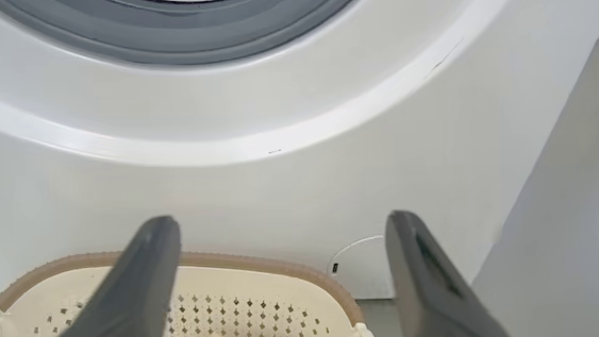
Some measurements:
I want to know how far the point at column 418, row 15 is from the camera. Approximately 33.7 centimetres.
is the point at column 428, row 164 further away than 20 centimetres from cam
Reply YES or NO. YES.
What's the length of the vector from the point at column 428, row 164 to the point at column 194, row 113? Approximately 18.5 centimetres.
